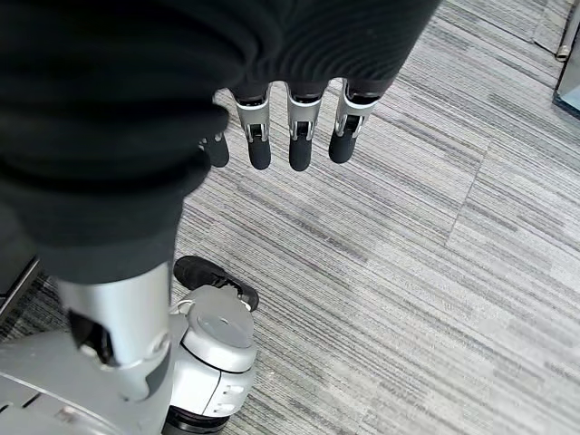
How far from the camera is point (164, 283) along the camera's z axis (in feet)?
0.258

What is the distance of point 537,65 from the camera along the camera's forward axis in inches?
27.61

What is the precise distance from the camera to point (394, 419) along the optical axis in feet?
1.751

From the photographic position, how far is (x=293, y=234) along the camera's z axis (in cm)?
60.0

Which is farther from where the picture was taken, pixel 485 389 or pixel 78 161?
pixel 485 389

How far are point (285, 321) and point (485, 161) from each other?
22.14 inches

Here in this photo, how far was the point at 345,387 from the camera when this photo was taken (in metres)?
0.542

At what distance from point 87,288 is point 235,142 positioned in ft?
2.025

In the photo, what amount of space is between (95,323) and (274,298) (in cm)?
51.6

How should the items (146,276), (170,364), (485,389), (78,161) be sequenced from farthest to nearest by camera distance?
(485,389), (170,364), (146,276), (78,161)

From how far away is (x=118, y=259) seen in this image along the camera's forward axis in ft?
0.205

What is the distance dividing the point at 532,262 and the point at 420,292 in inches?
9.81

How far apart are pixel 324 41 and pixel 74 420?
22.7cm

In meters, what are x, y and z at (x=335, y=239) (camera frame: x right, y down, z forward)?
(0.125, 0.018, 0.599)

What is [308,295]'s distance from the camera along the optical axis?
575 mm

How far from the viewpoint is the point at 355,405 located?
53.7 centimetres

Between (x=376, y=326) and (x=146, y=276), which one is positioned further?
(x=376, y=326)

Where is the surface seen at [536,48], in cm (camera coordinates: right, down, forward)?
(65.4, -45.9, 71.3)

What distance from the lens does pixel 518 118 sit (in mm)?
668

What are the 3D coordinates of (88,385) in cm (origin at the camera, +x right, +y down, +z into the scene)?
(-12.2, 10.0, 18.8)

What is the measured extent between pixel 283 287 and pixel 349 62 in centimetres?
51.9

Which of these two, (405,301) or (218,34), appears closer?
(218,34)

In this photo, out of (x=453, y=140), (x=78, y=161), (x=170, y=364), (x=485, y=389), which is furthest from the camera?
(x=453, y=140)
